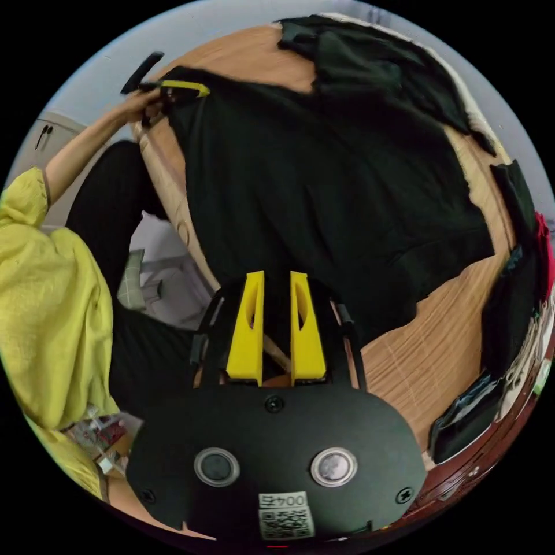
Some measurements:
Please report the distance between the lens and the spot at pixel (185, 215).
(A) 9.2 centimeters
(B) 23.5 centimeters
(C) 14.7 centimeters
(B) 23.5 centimeters
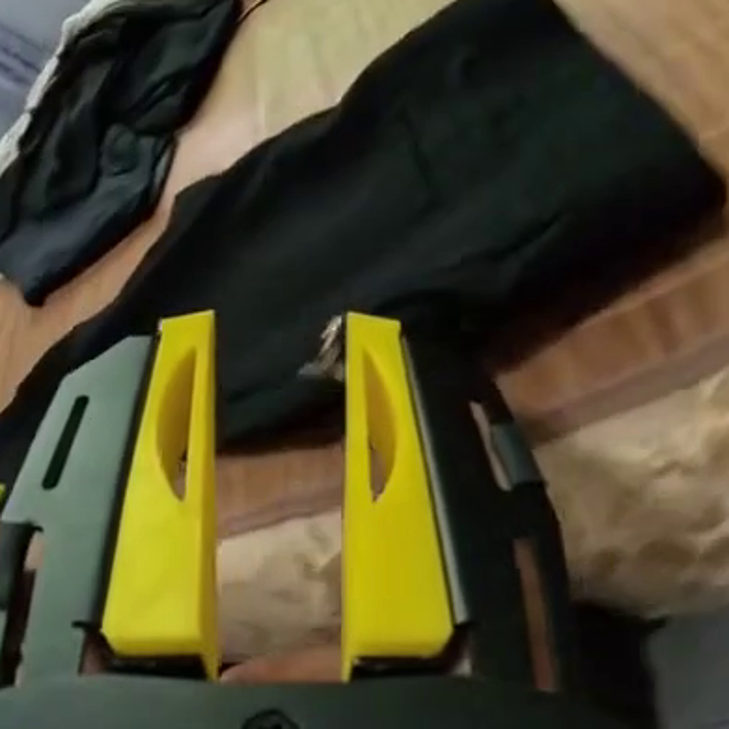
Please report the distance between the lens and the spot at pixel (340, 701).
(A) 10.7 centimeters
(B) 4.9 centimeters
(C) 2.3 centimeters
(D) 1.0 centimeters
(B) 4.9 centimeters
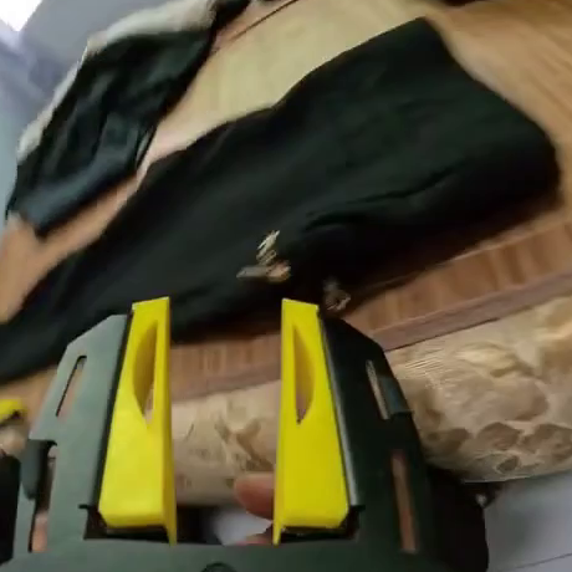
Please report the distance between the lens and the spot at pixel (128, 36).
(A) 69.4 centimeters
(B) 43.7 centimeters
(A) 69.4 centimeters
